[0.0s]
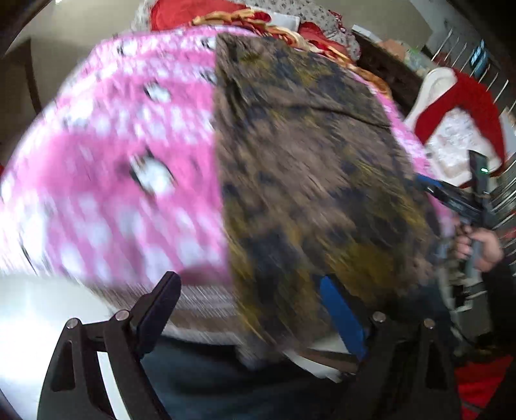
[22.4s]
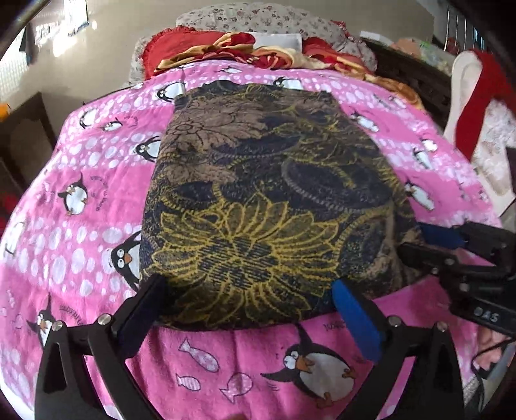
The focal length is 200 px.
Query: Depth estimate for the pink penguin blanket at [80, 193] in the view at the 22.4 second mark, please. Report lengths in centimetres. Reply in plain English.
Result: Roughly 14.9 centimetres.
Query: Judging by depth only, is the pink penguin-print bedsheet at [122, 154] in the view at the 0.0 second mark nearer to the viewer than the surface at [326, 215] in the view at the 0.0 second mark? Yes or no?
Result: Yes.
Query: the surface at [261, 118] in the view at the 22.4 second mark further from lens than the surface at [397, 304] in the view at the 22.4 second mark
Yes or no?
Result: Yes.
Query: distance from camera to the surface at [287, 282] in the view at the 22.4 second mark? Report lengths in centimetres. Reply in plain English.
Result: It's 10.1 centimetres away.
